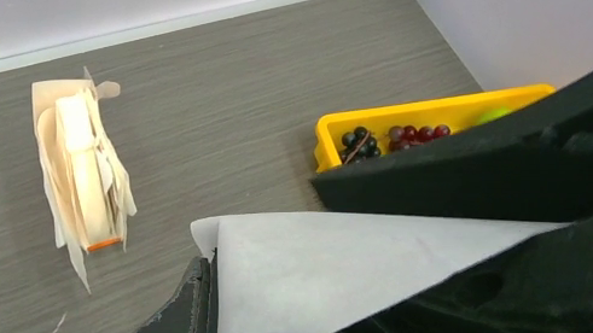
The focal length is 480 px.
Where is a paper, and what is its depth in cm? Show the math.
Position in the image: (87, 187)
Edges: (44, 187), (128, 176)
Size in the image = √((128 - 44)² + (187 - 176)²) = 85 px
Physical size ≈ 7.4 cm
Distance = focal length · physical size / size in the image = 480 · 7.4 / 85 = 41.8 cm
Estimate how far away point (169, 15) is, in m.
0.673
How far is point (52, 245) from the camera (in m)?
0.514
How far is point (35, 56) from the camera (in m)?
0.609
